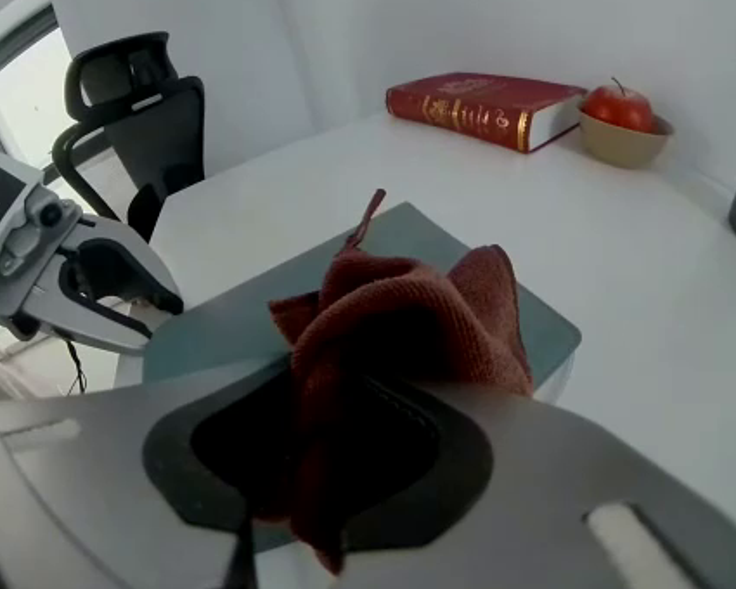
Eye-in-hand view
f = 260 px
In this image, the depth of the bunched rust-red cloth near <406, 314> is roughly 9.6 cm.
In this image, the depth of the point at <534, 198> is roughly 20.4 cm.
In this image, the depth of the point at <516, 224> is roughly 18.9 cm.
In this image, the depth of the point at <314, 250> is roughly 19.7 cm.
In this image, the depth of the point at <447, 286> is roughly 9.2 cm.
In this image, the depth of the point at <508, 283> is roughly 12.3 cm.
